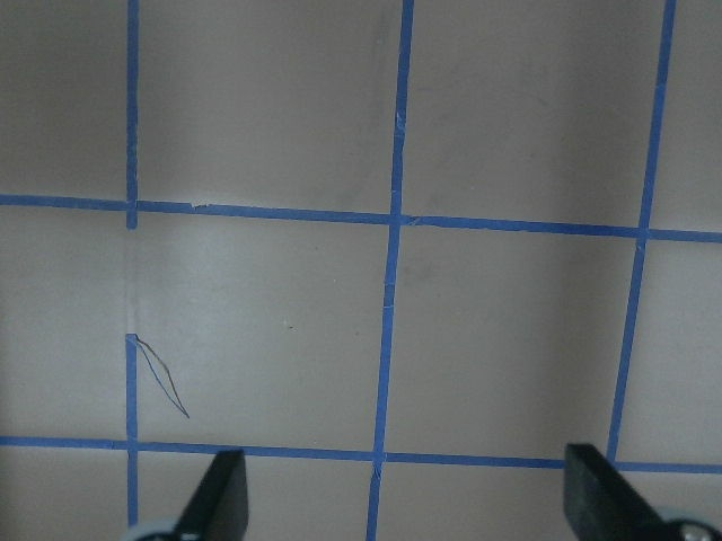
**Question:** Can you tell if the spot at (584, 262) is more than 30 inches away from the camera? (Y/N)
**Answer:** N.

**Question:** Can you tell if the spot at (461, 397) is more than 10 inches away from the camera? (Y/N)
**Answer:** Y.

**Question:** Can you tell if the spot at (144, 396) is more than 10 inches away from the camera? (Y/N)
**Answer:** Y.

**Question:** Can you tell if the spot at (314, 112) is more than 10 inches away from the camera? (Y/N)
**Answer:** Y.

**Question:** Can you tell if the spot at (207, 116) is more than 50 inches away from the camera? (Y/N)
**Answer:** N.

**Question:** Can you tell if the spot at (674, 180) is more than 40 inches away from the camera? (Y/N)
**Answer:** N.

